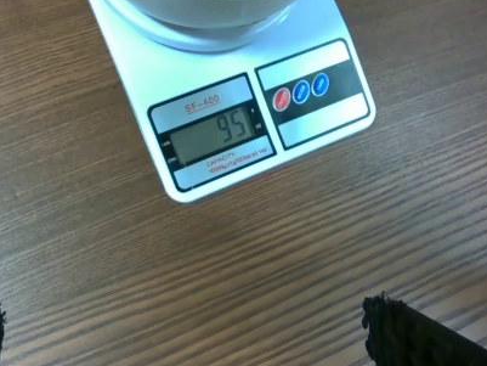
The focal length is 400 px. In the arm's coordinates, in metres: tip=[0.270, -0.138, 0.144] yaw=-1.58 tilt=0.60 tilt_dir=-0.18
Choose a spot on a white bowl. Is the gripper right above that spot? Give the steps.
White bowl: pixel (194, 7)
Spot straight below the gripper: (164, 264)
Offset right in the picture: about 0.007 m
Offset up in the picture: about 0.120 m
Picture right, in the arm's axes = (cos(yaw), sin(yaw)) = (cos(-1.58), sin(-1.58)) = (-0.009, -1.000)
Picture up, in the arm's axes = (-sin(yaw), cos(yaw)) = (1.000, -0.009)
Move = offset right * picture right + offset up * picture up = 0.007 * (-0.009, -1.000) + 0.120 * (1.000, -0.009) = (0.120, -0.008) m
Target = tip + move = (0.270, -0.138) + (0.120, -0.008) = (0.390, -0.146) m
Length of the move = sqrt(0.120^2 + (-0.008)^2) = 0.120 m
Lined up (within 0.02 m)? 0.120 >= 0.02, so no
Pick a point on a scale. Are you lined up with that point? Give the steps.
Scale: pixel (250, 93)
Spot straight below the gripper: (164, 264)
Offset right in the picture: about 0.051 m
Offset up in the picture: about 0.106 m
Picture right, in the arm's axes = (cos(yaw), sin(yaw)) = (cos(-1.58), sin(-1.58)) = (-0.009, -1.000)
Picture up, in the arm's axes = (-sin(yaw), cos(yaw)) = (1.000, -0.009)
Move = offset right * picture right + offset up * picture up = 0.051 * (-0.009, -1.000) + 0.106 * (1.000, -0.009) = (0.106, -0.052) m
Target = tip + move = (0.270, -0.138) + (0.106, -0.052) = (0.376, -0.190) m
Length of the move = sqrt(0.106^2 + (-0.052)^2) = 0.118 m
Lined up (within 0.02 m)? 0.118 >= 0.02, so no
